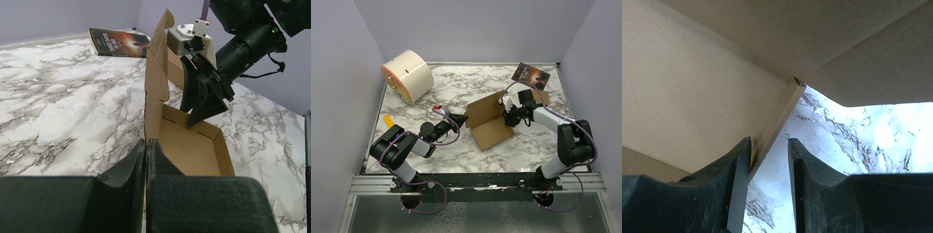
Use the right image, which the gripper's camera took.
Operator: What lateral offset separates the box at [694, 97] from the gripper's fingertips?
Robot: I'd say 0.061 metres to the left.
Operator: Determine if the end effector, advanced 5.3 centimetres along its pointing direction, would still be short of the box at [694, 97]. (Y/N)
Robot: N.
